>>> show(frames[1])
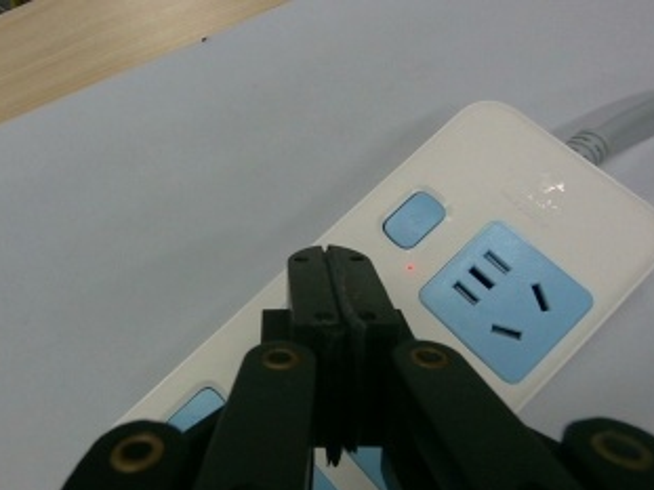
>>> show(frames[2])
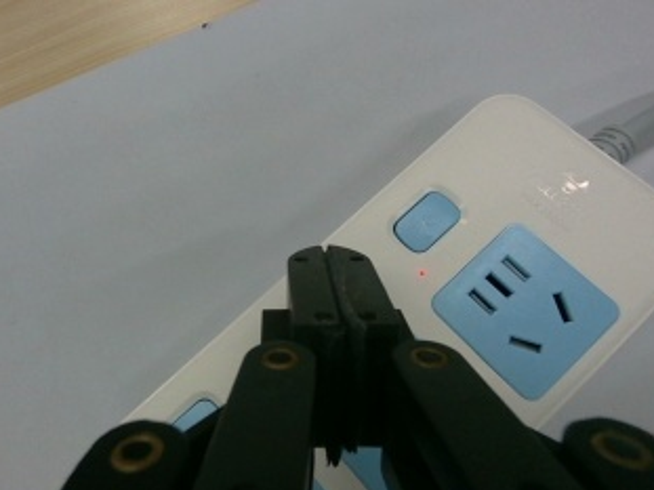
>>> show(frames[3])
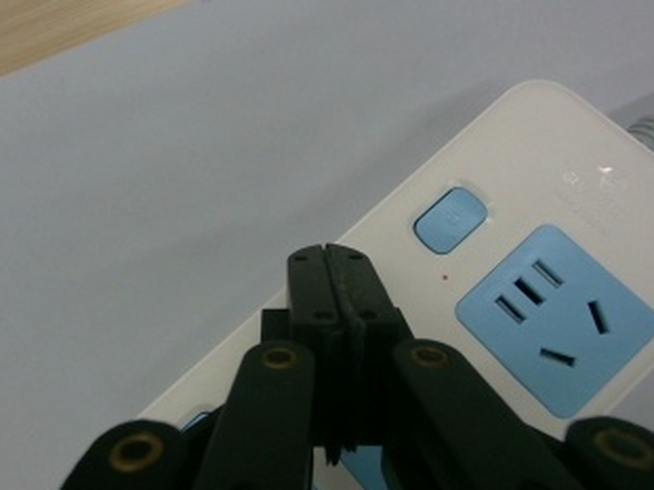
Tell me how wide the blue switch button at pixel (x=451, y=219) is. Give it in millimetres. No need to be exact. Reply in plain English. About 11 millimeters, judging by the image.
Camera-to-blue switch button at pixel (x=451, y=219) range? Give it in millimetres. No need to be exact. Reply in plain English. Roughly 115 millimeters from the viewpoint.
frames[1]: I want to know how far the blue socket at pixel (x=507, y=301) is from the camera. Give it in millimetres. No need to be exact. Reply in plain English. About 123 millimeters.
